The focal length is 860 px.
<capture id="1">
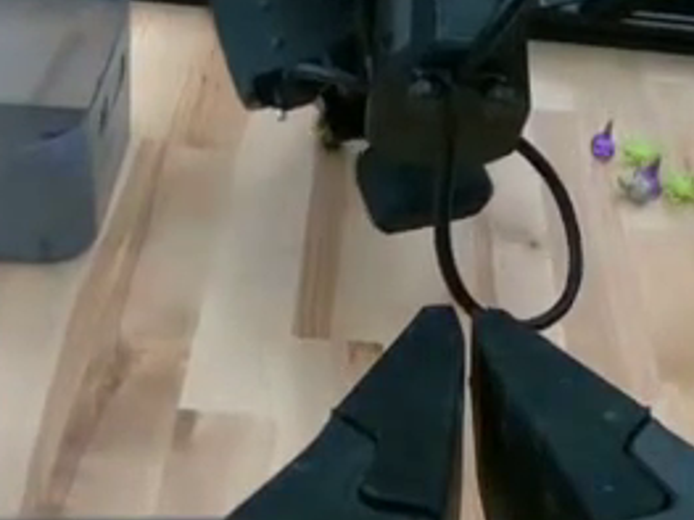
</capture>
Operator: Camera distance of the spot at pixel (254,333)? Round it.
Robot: 0.40 m
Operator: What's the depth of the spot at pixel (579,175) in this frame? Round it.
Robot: 0.49 m
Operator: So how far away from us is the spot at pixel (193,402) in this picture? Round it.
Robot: 0.38 m
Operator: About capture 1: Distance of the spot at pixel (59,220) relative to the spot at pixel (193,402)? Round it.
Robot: 0.11 m
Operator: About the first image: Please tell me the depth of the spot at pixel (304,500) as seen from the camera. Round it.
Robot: 0.06 m
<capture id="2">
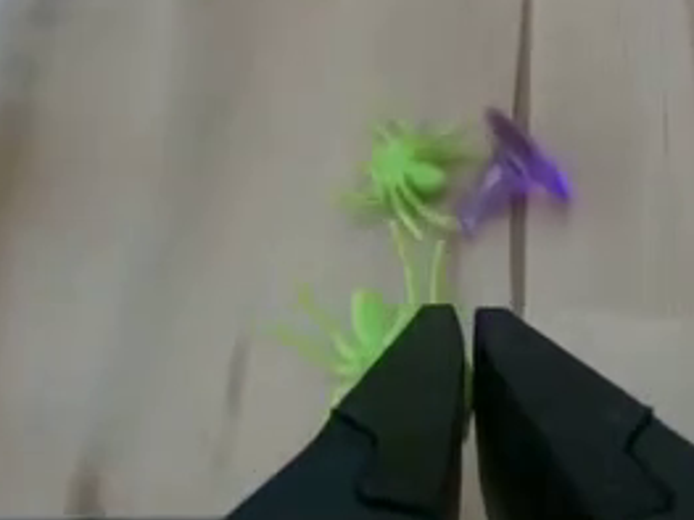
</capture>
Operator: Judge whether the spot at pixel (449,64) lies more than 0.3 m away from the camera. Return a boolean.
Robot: false
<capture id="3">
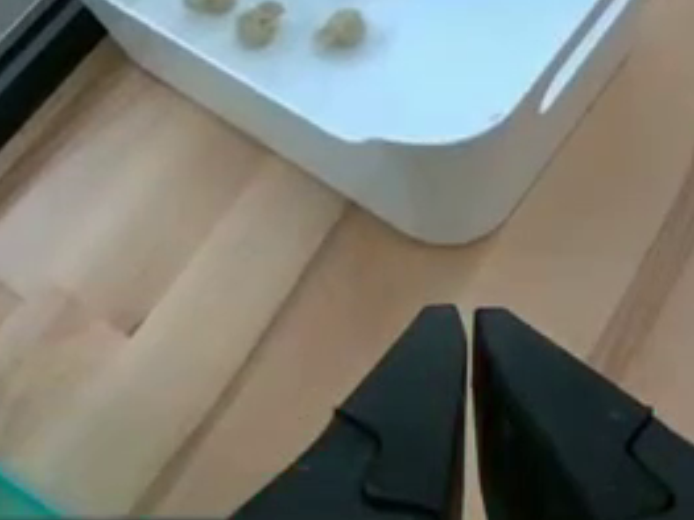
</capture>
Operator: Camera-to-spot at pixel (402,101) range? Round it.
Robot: 0.31 m
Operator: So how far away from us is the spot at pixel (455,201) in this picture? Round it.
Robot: 0.25 m
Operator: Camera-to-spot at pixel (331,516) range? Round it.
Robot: 0.06 m
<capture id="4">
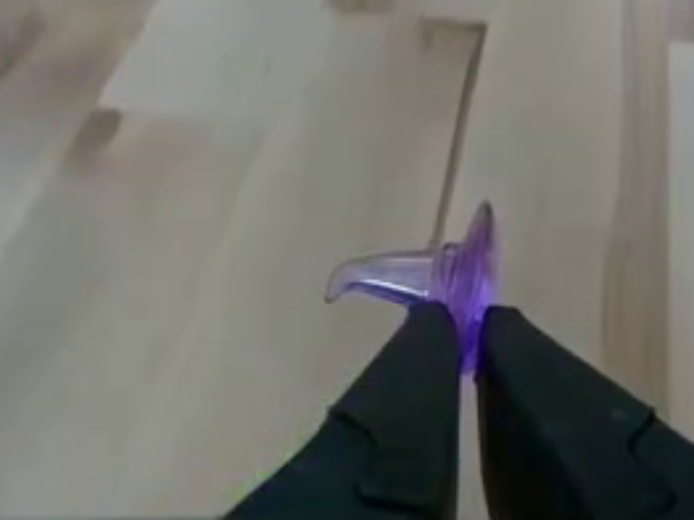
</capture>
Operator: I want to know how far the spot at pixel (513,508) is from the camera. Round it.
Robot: 0.08 m
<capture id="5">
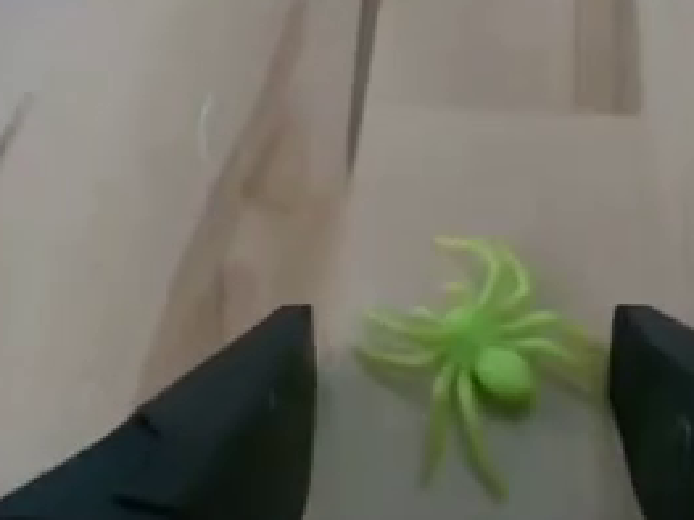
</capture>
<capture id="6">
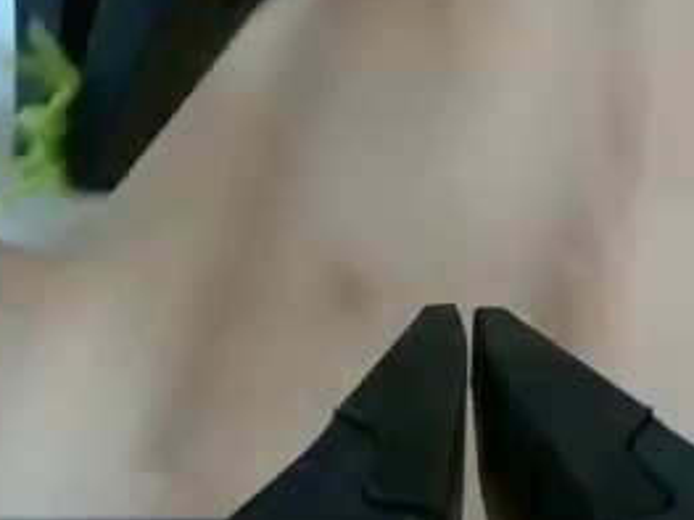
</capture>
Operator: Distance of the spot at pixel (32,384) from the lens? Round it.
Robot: 0.28 m
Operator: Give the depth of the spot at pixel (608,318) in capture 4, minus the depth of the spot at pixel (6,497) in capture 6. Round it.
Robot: -0.11 m
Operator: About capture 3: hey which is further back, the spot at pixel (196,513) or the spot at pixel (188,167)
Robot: the spot at pixel (188,167)
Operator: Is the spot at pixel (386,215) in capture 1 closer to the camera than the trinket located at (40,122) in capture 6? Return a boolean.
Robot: false
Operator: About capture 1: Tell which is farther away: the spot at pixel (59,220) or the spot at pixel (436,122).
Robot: the spot at pixel (59,220)
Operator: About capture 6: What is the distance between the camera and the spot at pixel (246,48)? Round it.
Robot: 0.34 m
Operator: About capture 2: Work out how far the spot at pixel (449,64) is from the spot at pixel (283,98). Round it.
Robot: 0.04 m
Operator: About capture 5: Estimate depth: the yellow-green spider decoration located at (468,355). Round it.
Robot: 0.11 m
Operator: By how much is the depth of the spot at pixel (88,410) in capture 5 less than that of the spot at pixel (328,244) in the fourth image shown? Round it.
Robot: 0.06 m
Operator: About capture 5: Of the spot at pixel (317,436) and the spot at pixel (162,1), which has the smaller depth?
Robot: the spot at pixel (317,436)
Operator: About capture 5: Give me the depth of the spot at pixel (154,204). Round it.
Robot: 0.13 m
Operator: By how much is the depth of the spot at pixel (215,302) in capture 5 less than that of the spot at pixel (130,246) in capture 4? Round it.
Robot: 0.06 m
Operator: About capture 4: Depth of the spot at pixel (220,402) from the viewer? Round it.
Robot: 0.15 m
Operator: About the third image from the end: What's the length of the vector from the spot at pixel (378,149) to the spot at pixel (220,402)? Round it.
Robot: 0.07 m
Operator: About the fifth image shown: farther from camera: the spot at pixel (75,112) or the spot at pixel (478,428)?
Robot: the spot at pixel (75,112)
